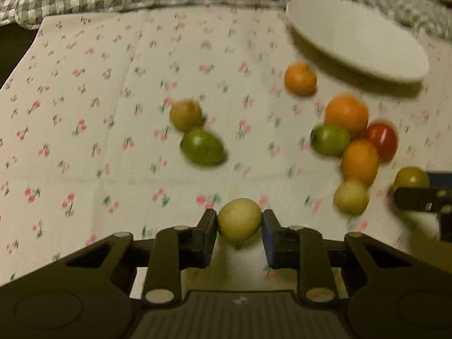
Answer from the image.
Ranked by vertical place in the image, with rank 1 nearest the top edge, which of the dull yellow-green fruit at x=240, y=217 or the larger orange at x=344, y=110 has the higher-numbered rank?
a. the larger orange b. the dull yellow-green fruit
=> b
Someone says the dull yellow-green fruit at x=240, y=217 is farther from the camera than the larger orange at x=344, y=110. Are they right?
a. yes b. no
=> b
If you pull the white plate at x=352, y=31 toward the centre of the photo, on which side of it are you, left or right?
a. right b. left
=> b
If the photo were rotated 90 degrees clockwise, which would be further left: the larger orange at x=344, y=110 or the dull yellow-green fruit at x=240, y=217?
a. the larger orange b. the dull yellow-green fruit
=> b
Split the photo with one vertical cut so the larger orange at x=344, y=110 and the dull yellow-green fruit at x=240, y=217 land in different parts: is the larger orange at x=344, y=110 in the left or right part?
a. left b. right
=> b
From the camera's view, which side of the larger orange at x=344, y=110 should I push, right or left, to slide it toward the dull yellow-green fruit at x=240, y=217?
a. right b. left
=> a
